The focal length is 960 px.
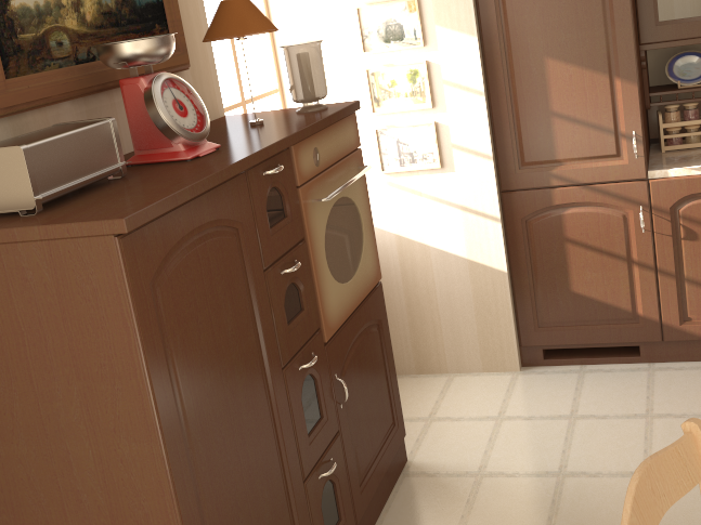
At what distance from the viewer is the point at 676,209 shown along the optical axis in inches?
150

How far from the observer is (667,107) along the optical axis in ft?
13.3

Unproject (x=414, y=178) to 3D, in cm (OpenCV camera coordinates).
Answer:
(27, -36, 407)

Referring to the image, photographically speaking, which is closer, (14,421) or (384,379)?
(14,421)

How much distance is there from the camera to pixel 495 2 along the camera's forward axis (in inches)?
148

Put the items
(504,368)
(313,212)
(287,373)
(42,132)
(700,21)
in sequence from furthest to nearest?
(504,368) > (700,21) > (313,212) > (287,373) > (42,132)

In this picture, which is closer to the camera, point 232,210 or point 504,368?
point 232,210

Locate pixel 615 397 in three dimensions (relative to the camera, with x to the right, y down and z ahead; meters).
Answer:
(1.05, 0.54, 3.80)

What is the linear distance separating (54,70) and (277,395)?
101 cm

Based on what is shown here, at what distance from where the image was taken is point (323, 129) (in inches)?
116

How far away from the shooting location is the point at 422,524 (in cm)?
317

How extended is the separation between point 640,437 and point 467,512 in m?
0.74

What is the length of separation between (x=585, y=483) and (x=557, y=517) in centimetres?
22

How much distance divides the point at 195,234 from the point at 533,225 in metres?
2.14

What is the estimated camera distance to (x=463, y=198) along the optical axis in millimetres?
4025

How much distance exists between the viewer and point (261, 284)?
97.6 inches

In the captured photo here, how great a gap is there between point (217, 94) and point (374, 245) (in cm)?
76

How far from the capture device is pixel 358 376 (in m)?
3.13

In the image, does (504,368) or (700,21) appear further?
(504,368)

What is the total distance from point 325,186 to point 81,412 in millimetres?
1144

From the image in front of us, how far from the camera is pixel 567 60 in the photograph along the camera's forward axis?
3.75m

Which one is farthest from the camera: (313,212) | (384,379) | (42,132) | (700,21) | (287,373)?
(700,21)

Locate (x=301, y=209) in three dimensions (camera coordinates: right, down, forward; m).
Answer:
(-0.14, -0.15, 2.76)
